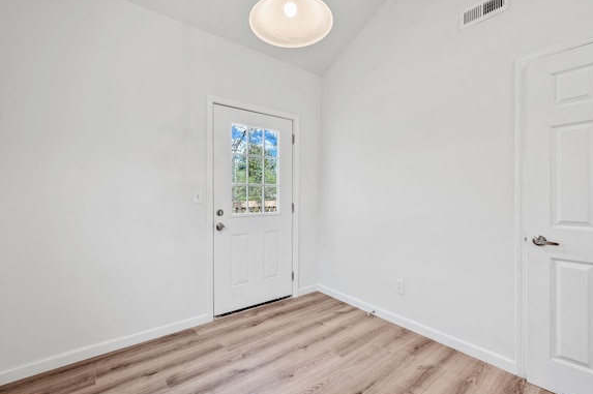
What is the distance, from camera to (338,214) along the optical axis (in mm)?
3301

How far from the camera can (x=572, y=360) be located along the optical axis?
1.66 m

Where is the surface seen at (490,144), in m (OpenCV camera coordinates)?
(1.42, -0.39, 2.03)

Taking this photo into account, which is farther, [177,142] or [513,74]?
[177,142]

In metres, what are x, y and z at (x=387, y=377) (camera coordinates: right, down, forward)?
(0.62, 1.22, 1.88)

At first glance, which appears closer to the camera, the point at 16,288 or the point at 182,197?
the point at 16,288

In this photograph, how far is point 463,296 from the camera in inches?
86.1

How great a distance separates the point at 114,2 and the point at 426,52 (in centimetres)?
255

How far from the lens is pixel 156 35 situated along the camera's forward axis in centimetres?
245

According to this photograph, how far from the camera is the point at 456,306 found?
223 centimetres

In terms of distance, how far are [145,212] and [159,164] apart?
42 cm

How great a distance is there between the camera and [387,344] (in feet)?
7.54

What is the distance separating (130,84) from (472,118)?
270 cm

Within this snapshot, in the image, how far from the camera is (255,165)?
302cm

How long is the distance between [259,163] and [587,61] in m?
2.58

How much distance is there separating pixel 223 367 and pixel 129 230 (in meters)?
1.29

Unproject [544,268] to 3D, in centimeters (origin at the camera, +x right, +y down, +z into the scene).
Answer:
(159, 46, 176)

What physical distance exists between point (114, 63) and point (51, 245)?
4.67ft

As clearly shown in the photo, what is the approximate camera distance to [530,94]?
5.96 feet

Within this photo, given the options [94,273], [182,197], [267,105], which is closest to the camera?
[94,273]

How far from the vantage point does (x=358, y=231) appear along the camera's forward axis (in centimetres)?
305

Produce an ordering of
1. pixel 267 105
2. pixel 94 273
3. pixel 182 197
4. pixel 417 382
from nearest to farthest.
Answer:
pixel 417 382
pixel 94 273
pixel 182 197
pixel 267 105
